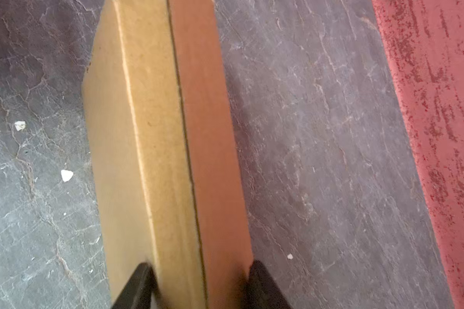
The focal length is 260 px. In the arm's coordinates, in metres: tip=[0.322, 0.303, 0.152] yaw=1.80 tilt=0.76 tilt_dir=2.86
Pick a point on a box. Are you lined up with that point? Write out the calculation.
Box: pixel (162, 106)
Going straight down, the gripper lands at: (192, 278)
Error right in the picture ≈ -0.018 m
Error up in the picture ≈ 0.055 m
Picture right, in the arm's axes = (cos(yaw), sin(yaw)) = (cos(1.80), sin(1.80)) = (-0.227, 0.974)
Picture up, in the arm's axes = (-sin(yaw), cos(yaw)) = (-0.974, -0.227)
Move = error right · picture right + error up · picture up = -0.018 · (-0.227, 0.974) + 0.055 · (-0.974, -0.227) = (-0.049, -0.030) m
Target = tip + move = (0.322, 0.303) + (-0.049, -0.030) = (0.273, 0.273) m
Length of the move = √((-0.049)² + (-0.030)²) = 0.057 m
Lined up (within 0.02 m)? 0.057 ≥ 0.02, so no
